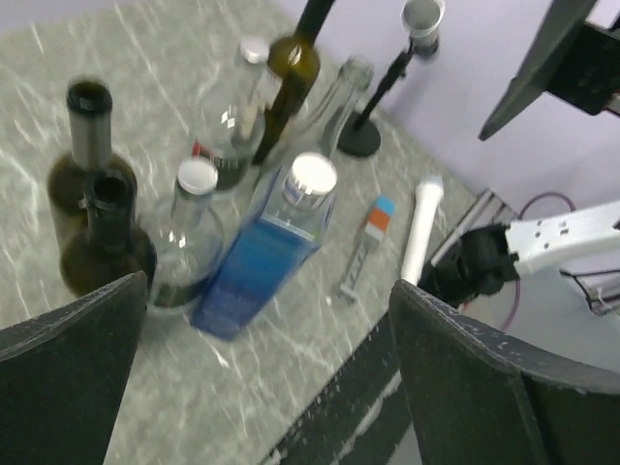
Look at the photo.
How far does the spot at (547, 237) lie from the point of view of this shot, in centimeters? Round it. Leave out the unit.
56
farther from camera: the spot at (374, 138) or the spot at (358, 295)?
spot at (374, 138)
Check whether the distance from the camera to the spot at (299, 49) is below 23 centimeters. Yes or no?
No
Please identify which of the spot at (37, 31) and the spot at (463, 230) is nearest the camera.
spot at (37, 31)
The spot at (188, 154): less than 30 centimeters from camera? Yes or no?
No
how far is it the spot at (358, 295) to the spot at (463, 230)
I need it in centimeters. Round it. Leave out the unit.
28
